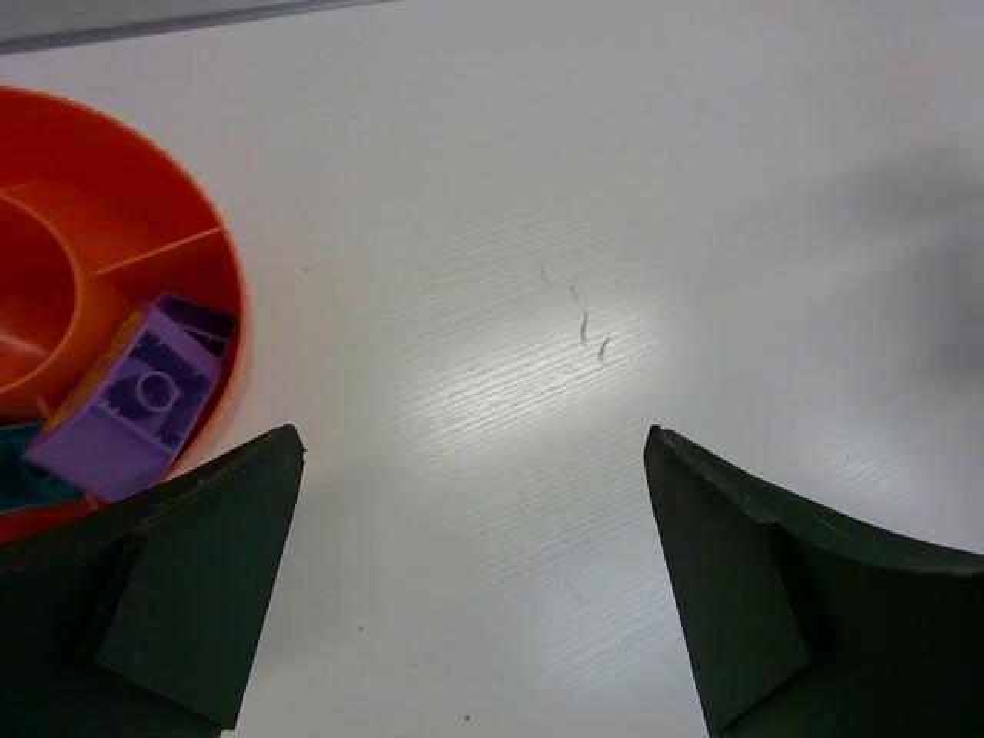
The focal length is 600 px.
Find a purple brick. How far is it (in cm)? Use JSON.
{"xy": [117, 434], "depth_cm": 17.7}
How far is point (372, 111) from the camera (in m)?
0.331
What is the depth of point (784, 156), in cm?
42.4
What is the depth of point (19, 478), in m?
0.213
